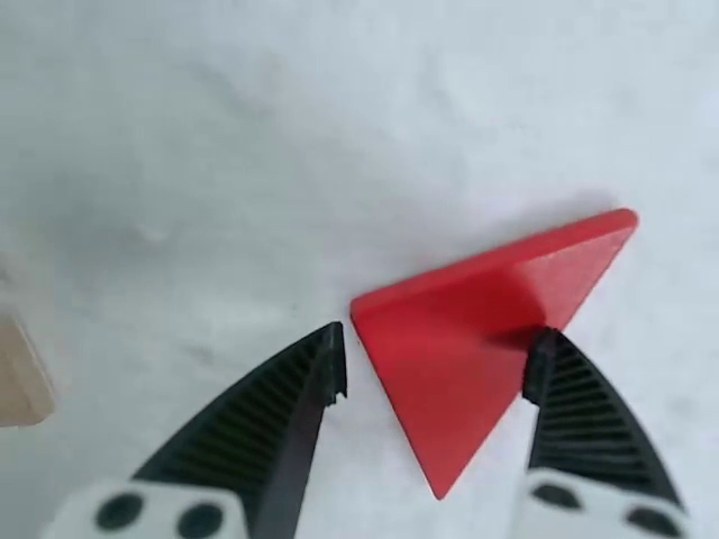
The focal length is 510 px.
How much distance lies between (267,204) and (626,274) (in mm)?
89

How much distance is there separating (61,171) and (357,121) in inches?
2.83

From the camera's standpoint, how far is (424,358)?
0.13 metres

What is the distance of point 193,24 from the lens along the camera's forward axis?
10.6 cm

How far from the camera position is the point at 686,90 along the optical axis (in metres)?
0.11

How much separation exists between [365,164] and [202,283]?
5.3 cm

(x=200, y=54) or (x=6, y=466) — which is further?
(x=6, y=466)

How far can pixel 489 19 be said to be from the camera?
0.10 m

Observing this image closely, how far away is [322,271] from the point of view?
0.13m

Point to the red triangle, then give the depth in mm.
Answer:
(483, 326), 125 mm

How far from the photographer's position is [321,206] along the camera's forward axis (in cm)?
12.1

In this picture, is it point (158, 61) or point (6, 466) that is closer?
point (158, 61)

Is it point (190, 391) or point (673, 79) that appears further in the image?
point (190, 391)

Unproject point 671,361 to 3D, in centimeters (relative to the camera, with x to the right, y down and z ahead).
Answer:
(7.9, 2.4, 13.5)

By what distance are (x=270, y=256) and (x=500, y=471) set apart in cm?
9.6

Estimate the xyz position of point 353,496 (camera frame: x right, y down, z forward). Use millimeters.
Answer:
(-6, 73, 163)

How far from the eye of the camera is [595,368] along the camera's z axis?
0.11 meters

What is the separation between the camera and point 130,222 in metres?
0.12
